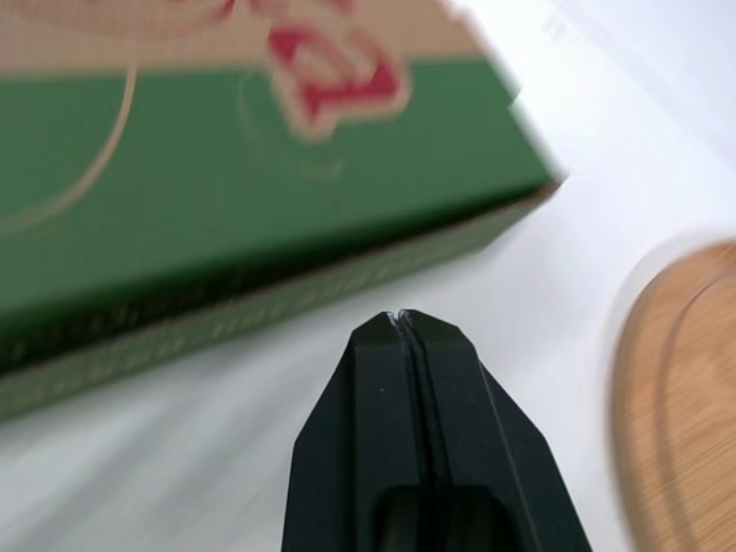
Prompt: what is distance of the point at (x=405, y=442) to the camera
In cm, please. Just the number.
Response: 6.3

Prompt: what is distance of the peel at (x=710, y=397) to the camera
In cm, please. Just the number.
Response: 19.6

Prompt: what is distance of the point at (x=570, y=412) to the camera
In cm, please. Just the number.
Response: 18.6

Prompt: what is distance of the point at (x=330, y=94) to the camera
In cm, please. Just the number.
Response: 13.5

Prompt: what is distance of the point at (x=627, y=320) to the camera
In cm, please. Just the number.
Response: 21.0

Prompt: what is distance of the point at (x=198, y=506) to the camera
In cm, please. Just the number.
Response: 13.9

